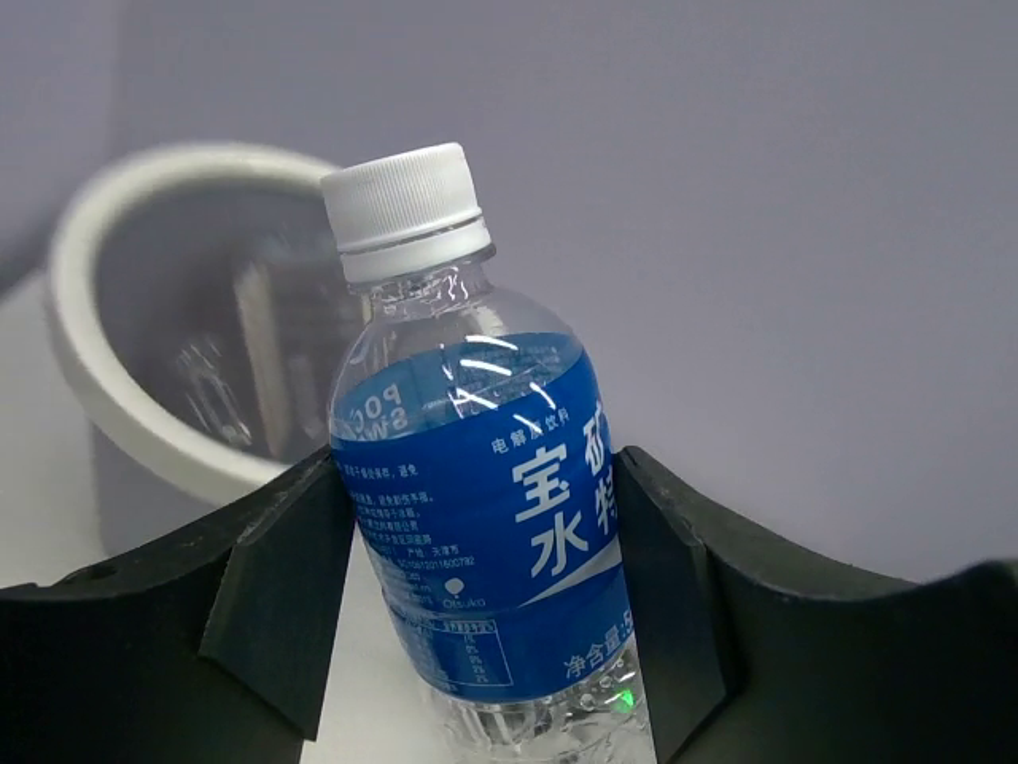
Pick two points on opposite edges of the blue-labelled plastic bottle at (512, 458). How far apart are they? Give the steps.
Physical size: about 5.5 cm
Edge pixels: (346, 481), (609, 445)
Size in pixels = sqrt((609 - 346)^2 + (481 - 445)^2) = 265 px
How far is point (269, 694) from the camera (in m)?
0.094
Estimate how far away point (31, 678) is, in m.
0.052
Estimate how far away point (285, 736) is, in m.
0.100
